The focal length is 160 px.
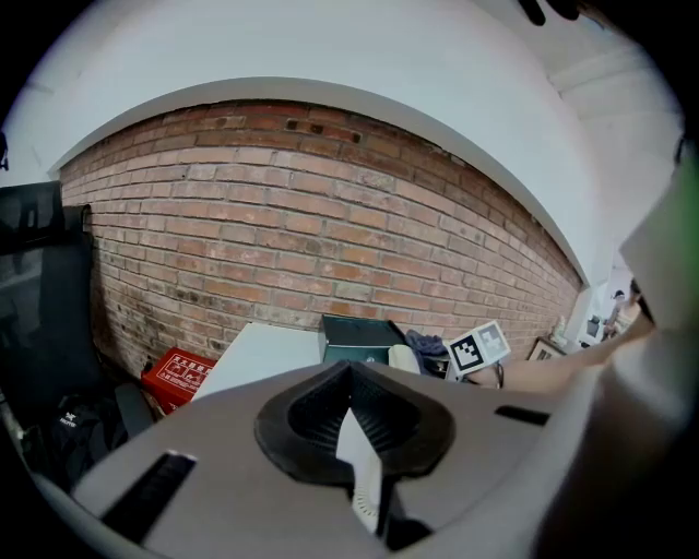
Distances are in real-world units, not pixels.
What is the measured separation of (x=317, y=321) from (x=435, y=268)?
44.6 cm

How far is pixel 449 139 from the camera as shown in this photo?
0.34 meters

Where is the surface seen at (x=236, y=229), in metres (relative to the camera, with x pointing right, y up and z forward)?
(-0.331, 0.146, 0.422)

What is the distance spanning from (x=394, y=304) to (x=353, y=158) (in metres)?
0.48

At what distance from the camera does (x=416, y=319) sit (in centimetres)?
58.1

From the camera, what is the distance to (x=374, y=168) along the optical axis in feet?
1.43

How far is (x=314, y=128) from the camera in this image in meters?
0.38

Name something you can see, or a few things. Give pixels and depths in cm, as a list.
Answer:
- phone [403, 357]: 34.8 cm

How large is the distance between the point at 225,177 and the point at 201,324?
20.07 inches

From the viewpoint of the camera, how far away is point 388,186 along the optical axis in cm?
45.3

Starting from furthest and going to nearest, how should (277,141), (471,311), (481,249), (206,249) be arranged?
(471,311) → (481,249) → (206,249) → (277,141)

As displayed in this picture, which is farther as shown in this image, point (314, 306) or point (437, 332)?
point (437, 332)

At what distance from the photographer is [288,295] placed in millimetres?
493

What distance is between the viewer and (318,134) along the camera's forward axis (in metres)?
0.39

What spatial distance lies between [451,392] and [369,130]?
61.0 centimetres

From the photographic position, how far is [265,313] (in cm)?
49.7

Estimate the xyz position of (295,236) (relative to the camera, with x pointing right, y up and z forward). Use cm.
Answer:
(-15.3, 12.3, 45.4)

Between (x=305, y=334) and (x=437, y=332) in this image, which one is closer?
(x=305, y=334)
